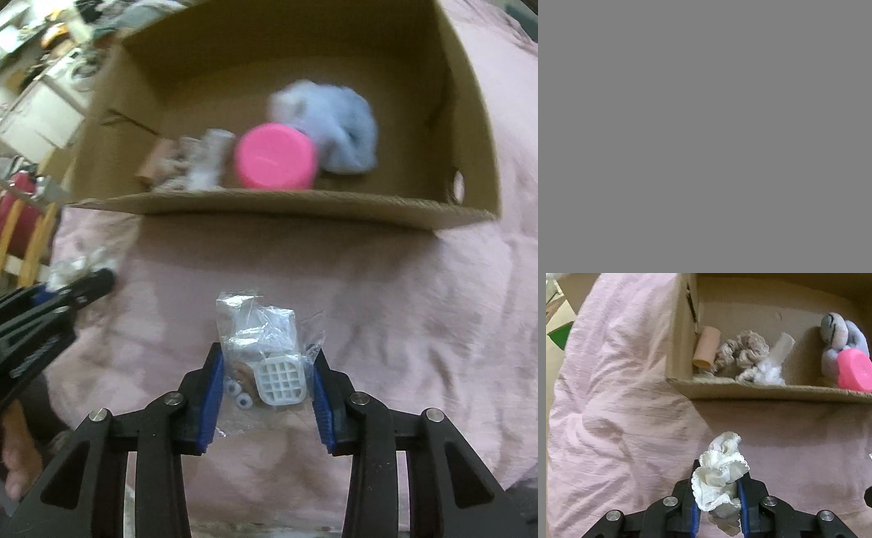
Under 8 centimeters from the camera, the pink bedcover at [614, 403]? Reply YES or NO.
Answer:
NO
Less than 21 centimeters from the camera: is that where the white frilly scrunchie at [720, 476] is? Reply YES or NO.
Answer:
YES
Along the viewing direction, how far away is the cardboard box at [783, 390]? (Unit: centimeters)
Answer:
11.2 centimeters
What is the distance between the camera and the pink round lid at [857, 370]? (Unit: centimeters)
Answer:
12.7 centimeters
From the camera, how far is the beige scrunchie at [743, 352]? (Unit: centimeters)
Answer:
17.7 centimeters
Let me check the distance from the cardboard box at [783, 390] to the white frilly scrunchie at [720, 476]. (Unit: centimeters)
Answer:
6.5 centimeters
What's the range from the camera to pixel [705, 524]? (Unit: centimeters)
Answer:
13.9 centimeters
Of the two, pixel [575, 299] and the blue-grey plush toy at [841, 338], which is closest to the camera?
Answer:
The blue-grey plush toy at [841, 338]
